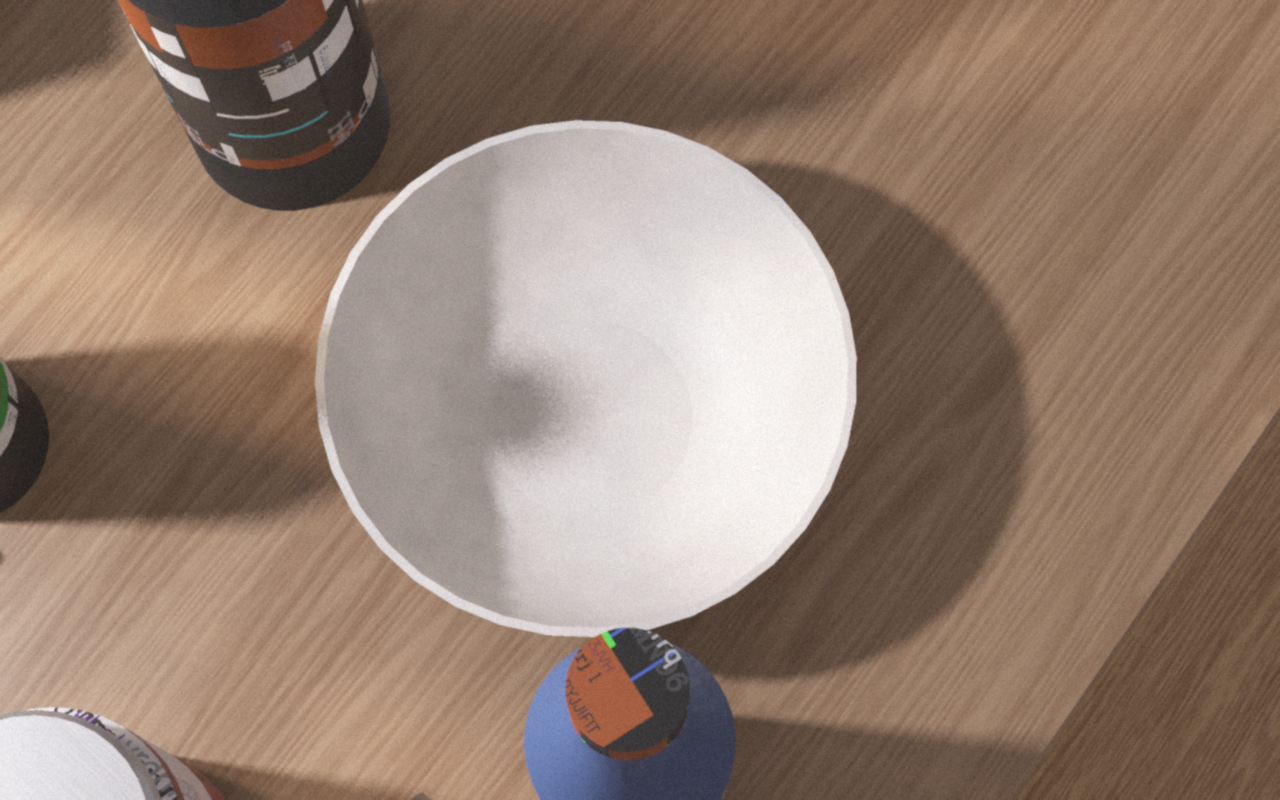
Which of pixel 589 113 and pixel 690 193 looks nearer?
pixel 690 193

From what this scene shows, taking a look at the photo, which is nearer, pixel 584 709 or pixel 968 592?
pixel 584 709

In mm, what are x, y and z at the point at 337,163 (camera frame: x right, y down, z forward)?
(-110, -86, 758)

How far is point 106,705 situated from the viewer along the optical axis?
2.390 feet

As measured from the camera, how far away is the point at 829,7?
2.645 ft

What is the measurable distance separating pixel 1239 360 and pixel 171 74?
1.295ft

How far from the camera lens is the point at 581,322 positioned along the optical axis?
76.5 cm

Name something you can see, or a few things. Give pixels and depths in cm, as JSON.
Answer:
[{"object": "bowl", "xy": [585, 378], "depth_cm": 75.9}]

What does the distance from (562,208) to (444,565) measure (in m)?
0.139

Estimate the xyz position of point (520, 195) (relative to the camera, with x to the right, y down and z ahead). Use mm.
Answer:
(-43, -73, 746)

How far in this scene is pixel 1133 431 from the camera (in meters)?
0.757

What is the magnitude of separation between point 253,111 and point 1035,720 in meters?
0.341

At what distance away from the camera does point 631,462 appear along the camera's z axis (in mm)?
749

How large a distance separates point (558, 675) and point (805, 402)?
0.598 feet

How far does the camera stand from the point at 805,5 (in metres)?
0.807

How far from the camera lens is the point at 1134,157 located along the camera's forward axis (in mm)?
788

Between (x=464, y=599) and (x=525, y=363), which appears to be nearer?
(x=464, y=599)

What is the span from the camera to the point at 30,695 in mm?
729
